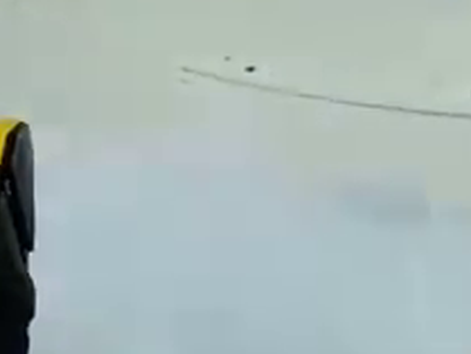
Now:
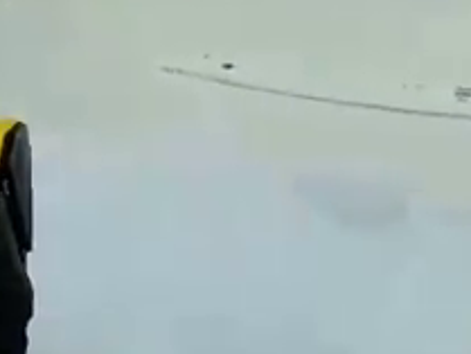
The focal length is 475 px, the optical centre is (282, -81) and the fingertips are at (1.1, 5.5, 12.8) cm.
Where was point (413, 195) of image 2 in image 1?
[423, 196]
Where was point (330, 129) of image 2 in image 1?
[349, 130]
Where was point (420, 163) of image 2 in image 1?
[438, 162]
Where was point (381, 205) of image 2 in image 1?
[390, 206]
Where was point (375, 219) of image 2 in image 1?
[383, 220]
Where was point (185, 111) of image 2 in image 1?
[197, 113]
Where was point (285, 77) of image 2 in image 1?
[303, 79]
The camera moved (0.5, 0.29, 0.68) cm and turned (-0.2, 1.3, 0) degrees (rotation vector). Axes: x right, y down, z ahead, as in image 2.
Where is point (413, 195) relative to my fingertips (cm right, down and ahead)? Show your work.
Same point in image 1: (423, 196)
Lens distortion: too large to triangulate
Depth ~ 21.2 cm
Right of the camera ~ 6.9 cm
Down from the camera ~ 14.5 cm
From the fingertips = (right, down, depth) - fingertips = (6.9, 14.5, 21.2) - (1.1, 5.5, 12.8) = (5.8, 9.0, 8.4) cm
Between the fingers? no
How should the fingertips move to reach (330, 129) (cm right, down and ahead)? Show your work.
Same point in image 1: (349, 130)
Lens distortion: too large to triangulate
Depth ~ 29.0 cm
Right of the camera ~ 3.1 cm
Down from the camera ~ 13.8 cm
From the fingertips = (right, down, depth) - fingertips = (3.1, 13.8, 29.0) - (1.1, 5.5, 12.8) = (2.0, 8.3, 16.2) cm
Between the fingers? no
